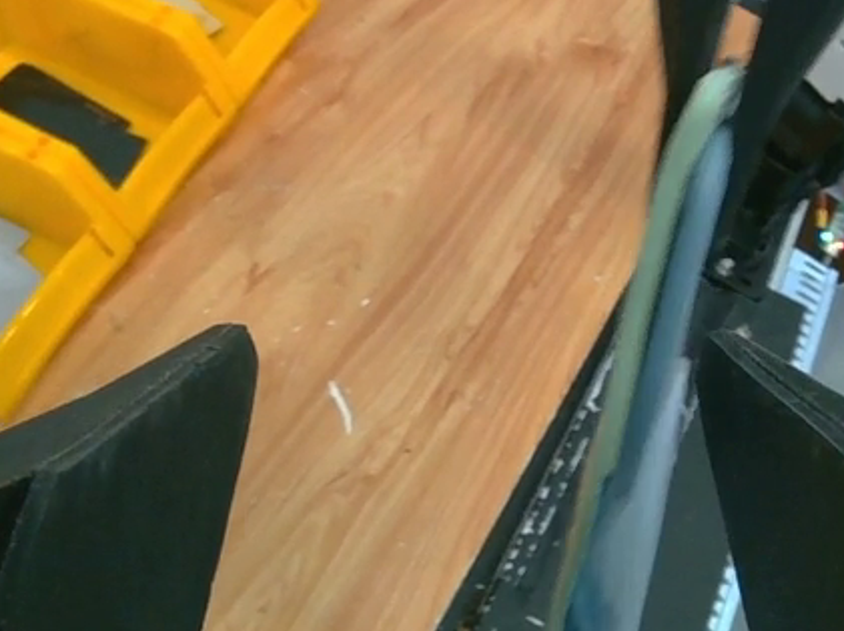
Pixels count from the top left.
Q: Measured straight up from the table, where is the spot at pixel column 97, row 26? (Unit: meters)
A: about 0.060 m
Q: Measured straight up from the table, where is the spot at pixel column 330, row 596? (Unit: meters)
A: about 0.000 m
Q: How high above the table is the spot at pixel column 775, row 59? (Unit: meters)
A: about 0.390 m
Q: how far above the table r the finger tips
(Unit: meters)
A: about 0.351 m
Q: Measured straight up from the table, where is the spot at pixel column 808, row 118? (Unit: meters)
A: about 0.128 m
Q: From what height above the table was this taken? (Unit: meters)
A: about 0.481 m
